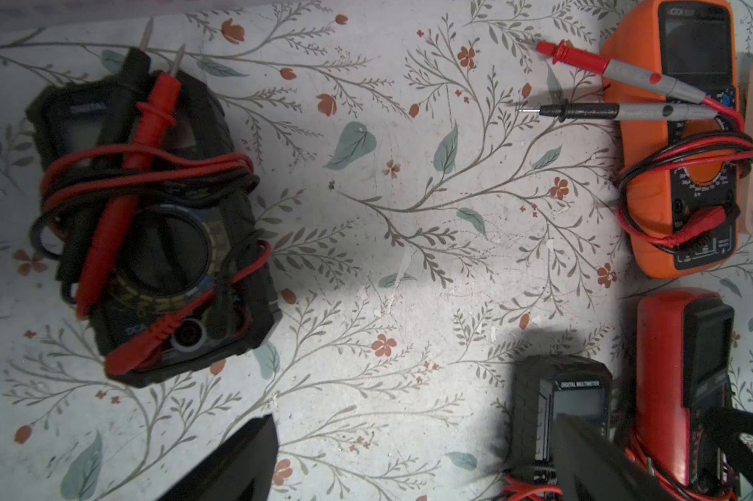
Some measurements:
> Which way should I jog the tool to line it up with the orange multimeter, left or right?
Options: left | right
right
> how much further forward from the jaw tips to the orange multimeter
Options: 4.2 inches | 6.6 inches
6.6 inches
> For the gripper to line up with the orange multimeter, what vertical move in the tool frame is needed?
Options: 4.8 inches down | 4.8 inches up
4.8 inches up
